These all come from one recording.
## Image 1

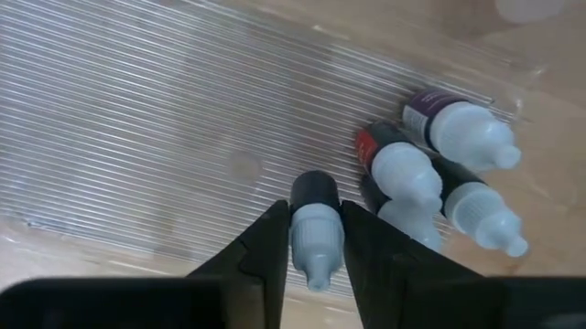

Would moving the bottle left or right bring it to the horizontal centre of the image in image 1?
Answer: left
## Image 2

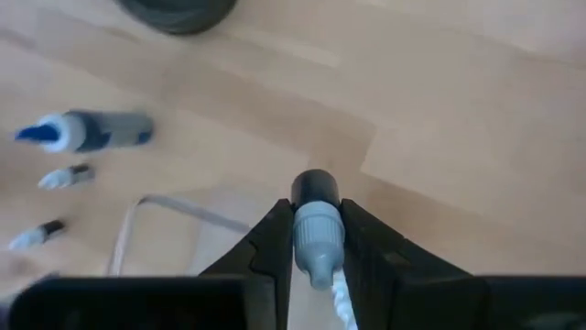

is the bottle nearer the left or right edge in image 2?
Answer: left
